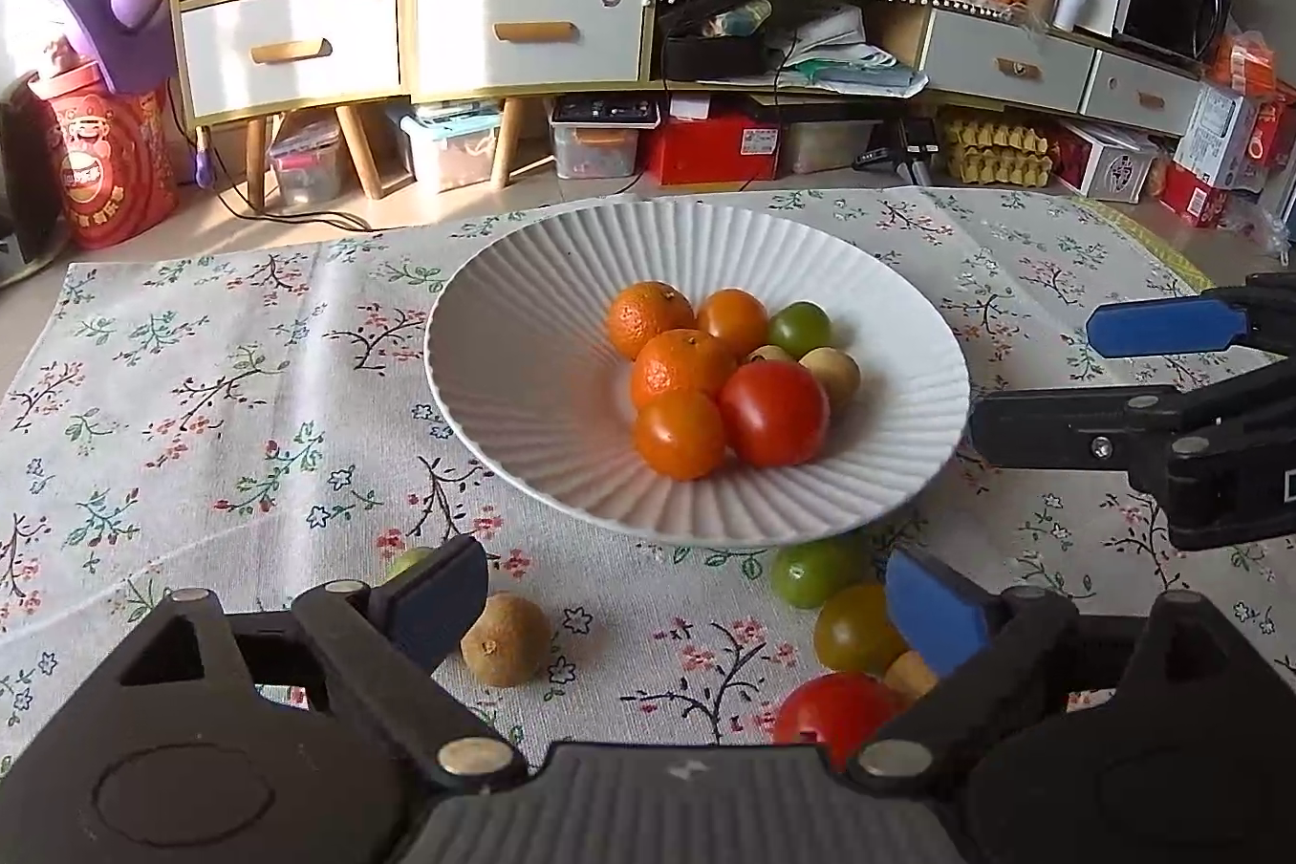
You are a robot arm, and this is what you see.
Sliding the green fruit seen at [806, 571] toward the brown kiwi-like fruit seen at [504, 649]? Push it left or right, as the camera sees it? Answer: Left
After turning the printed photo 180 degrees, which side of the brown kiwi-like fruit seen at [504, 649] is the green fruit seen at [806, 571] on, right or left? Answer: Left
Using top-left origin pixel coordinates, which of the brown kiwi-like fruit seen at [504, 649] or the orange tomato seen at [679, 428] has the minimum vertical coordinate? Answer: The orange tomato
